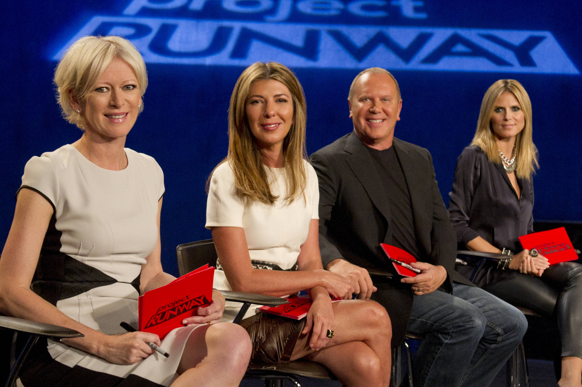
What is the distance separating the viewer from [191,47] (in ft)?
14.0

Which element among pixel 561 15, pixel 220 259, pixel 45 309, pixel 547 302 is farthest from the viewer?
pixel 561 15

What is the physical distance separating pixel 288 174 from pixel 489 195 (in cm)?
111

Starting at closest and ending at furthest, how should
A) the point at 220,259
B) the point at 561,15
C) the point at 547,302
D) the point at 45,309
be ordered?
the point at 45,309 → the point at 220,259 → the point at 547,302 → the point at 561,15

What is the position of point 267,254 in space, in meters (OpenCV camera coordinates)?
(-0.07, 0.19, 2.03)

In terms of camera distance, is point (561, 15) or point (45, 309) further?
point (561, 15)

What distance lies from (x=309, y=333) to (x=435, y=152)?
2.64 m

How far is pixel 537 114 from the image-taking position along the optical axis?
4.15 m

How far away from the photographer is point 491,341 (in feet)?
7.76

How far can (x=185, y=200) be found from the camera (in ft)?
14.2

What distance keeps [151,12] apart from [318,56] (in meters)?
1.09

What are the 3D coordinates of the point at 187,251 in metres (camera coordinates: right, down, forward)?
(-0.32, 0.18, 2.09)

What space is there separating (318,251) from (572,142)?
102 inches

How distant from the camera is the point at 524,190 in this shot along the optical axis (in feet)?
9.54

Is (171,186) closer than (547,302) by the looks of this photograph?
No

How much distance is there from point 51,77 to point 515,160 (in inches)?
116

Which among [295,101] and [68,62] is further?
[295,101]

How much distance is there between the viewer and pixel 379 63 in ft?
13.8

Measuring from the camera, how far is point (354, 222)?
2.42 metres

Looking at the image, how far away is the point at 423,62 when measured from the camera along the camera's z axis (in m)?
4.21

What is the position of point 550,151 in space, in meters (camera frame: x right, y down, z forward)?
(1.62, -0.26, 4.15)

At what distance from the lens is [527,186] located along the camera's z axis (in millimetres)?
2915

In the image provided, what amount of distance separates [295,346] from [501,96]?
5.42 feet
